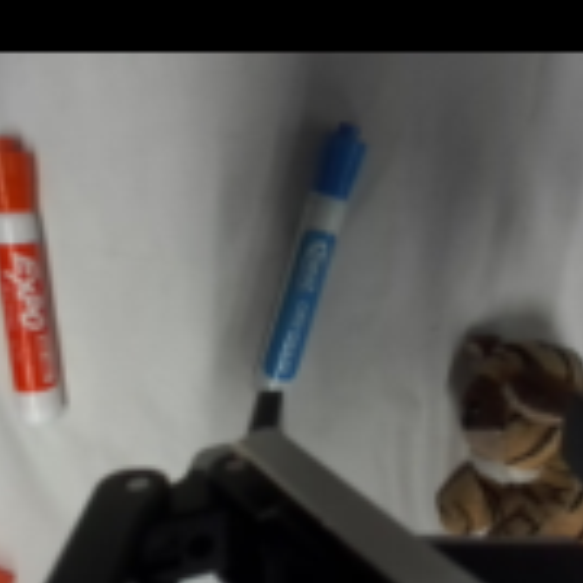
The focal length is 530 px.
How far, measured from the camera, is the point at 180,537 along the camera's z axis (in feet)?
0.317

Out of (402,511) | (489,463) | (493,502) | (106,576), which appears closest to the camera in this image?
(106,576)

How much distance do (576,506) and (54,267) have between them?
25.0 centimetres

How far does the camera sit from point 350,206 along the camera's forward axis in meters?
0.237

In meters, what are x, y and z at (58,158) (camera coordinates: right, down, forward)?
(-0.097, -0.055, 0.230)

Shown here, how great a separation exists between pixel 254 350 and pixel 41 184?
4.53 inches

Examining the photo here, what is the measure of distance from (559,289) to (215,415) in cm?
17.8

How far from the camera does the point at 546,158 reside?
0.235m

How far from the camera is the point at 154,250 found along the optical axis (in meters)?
0.239

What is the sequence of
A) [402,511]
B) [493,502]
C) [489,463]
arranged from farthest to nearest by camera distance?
[402,511] → [493,502] → [489,463]

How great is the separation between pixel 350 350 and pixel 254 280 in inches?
2.23

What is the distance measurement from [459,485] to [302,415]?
87 millimetres

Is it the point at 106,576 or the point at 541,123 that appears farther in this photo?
the point at 541,123

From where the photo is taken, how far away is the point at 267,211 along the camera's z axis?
0.237 meters

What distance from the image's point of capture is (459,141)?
0.763 ft

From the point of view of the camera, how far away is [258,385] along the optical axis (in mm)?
254

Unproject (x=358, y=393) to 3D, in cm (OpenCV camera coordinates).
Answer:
(3.4, 5.1, 25.7)

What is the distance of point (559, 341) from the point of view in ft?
0.832

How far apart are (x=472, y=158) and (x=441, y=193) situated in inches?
0.77

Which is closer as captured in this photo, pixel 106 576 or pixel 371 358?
pixel 106 576

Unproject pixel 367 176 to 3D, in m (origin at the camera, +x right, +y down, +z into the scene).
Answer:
(0.034, -0.051, 0.235)

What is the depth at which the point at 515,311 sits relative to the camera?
0.819ft
